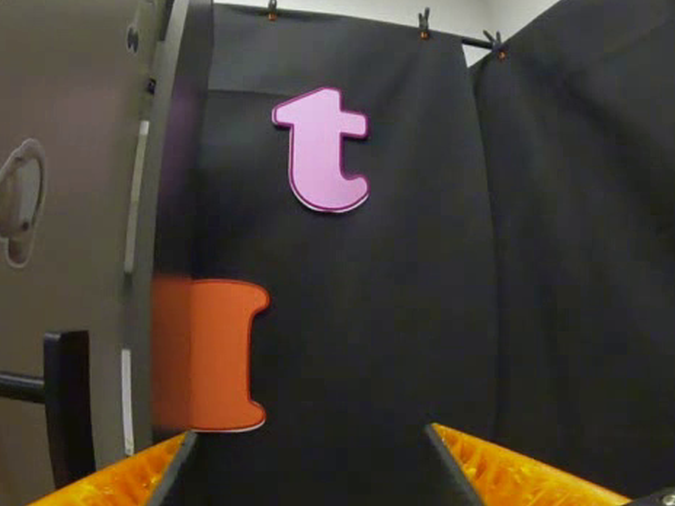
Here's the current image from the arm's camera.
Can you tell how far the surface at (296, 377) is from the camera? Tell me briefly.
I'd estimate 75.0 centimetres.
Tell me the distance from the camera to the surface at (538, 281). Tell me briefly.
Somewhere near 77.0 centimetres.
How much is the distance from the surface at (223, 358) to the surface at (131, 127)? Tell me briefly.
Straight line: 53.0 centimetres.
